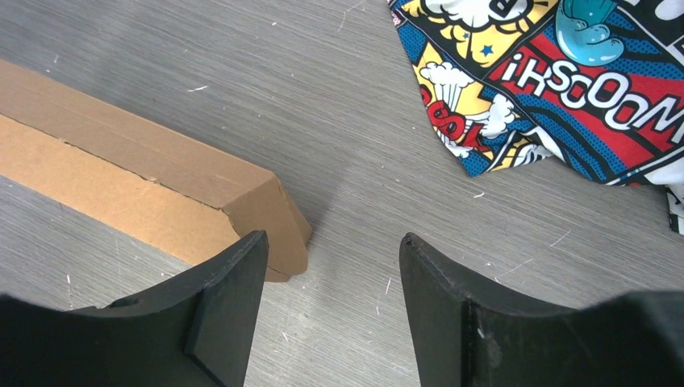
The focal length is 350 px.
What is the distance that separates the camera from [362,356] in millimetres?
339

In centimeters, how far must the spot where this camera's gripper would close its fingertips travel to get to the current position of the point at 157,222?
9.9

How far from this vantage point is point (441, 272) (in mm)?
96

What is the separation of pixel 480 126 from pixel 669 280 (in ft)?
0.80

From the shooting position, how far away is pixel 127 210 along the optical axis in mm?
186

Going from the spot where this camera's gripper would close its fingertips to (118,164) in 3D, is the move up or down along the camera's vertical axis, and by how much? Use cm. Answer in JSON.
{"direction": "up", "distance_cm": 3.7}

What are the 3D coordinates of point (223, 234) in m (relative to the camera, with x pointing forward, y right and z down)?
(0.180, -0.059, 0.019)

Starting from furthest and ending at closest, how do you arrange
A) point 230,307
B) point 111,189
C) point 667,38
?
point 667,38, point 111,189, point 230,307

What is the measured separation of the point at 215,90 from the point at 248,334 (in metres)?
0.36

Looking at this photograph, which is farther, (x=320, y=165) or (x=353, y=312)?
(x=320, y=165)

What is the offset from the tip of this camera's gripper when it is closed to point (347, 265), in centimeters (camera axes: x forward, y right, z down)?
(21.0, 1.3, 5.2)

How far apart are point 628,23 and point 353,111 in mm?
273

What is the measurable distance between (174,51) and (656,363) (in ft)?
1.62

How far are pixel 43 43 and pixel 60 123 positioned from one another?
1.147 feet

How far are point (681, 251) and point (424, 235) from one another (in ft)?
0.86

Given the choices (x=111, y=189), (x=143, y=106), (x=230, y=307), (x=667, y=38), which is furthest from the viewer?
(x=143, y=106)

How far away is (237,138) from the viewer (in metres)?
0.40

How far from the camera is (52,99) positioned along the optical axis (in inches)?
8.28

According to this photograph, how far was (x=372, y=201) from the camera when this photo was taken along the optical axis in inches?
14.71

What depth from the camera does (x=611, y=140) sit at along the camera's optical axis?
0.35 metres

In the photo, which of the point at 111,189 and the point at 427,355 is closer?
the point at 427,355

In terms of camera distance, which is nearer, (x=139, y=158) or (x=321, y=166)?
(x=139, y=158)

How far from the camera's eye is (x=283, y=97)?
15.93 inches

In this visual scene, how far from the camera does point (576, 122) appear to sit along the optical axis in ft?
1.18

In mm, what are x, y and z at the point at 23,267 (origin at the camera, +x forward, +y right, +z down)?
(368, -335, 74)

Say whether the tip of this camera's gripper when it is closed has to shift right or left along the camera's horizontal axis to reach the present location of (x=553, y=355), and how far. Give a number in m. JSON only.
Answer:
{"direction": "right", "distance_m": 0.034}

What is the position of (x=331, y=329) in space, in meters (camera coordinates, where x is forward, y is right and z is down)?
(0.346, -0.006, 0.131)
